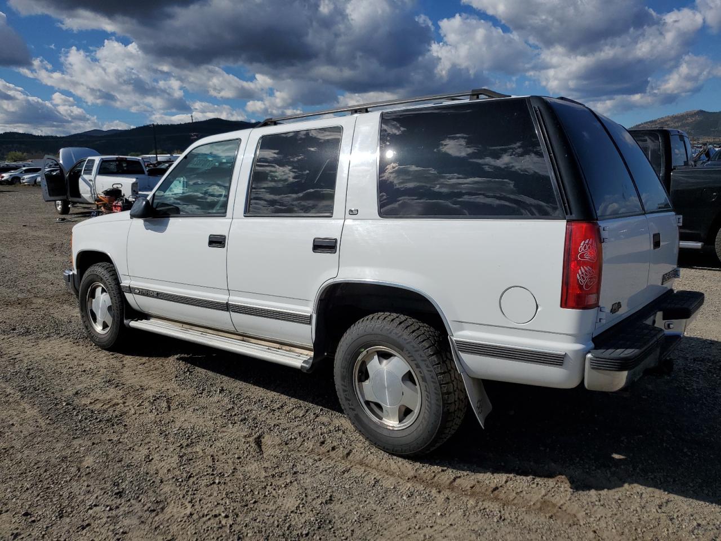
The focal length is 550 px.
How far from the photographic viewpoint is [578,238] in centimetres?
254

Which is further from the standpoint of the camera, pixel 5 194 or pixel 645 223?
pixel 5 194

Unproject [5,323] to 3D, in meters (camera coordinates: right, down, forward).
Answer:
(-3.96, 0.59, 6.11)

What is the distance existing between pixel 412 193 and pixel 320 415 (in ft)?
5.61

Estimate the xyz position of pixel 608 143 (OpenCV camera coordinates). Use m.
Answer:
(1.47, -0.75, 3.25)

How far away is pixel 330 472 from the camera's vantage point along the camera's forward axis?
3.08m

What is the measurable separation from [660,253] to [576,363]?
4.20 feet

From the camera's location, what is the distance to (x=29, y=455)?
329 cm

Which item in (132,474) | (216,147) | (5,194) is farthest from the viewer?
(5,194)

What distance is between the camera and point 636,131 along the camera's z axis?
927 centimetres

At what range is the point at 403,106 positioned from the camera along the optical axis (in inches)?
135

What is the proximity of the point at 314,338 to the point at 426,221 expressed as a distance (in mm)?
1104

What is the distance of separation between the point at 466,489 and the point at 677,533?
975 millimetres

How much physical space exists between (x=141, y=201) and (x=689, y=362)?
4.66 meters

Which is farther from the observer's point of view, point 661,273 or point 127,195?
point 127,195

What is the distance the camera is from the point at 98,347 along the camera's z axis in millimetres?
5246

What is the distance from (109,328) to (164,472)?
93.8 inches

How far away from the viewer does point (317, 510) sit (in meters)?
2.75

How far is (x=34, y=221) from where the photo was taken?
57.8 ft

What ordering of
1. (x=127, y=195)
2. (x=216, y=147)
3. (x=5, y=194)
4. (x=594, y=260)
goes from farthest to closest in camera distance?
(x=5, y=194), (x=127, y=195), (x=216, y=147), (x=594, y=260)

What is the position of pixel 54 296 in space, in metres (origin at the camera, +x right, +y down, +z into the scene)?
(-4.16, 0.35, 7.44)

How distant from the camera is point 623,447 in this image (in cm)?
326
